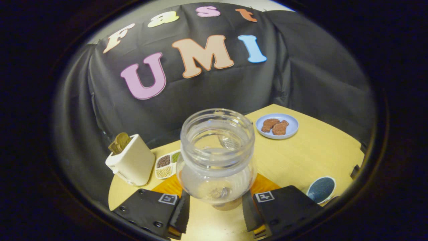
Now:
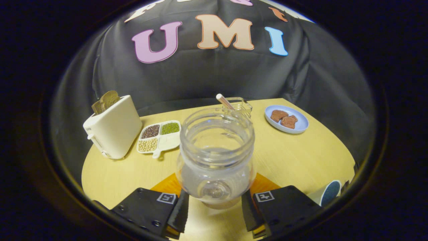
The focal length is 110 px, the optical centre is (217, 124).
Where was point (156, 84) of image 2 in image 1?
[157, 117]
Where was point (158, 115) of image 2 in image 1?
[166, 146]
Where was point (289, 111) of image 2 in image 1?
[280, 117]
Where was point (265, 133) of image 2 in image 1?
[258, 144]
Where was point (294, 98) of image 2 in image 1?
[286, 99]
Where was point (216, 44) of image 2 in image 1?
[199, 70]
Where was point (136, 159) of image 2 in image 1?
[158, 183]
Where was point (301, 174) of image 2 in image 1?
[296, 173]
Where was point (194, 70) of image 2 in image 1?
[186, 99]
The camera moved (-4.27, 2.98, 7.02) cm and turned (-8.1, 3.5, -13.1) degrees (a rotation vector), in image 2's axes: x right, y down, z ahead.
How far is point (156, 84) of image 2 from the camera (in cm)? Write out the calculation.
Match in image 1: (157, 117)
Lens distortion: too large to triangulate
Estimated depth ≈ 48.3 cm
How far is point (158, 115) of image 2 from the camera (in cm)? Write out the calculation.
Match in image 1: (166, 146)
Lens distortion: too large to triangulate
Estimated depth ≈ 42.5 cm
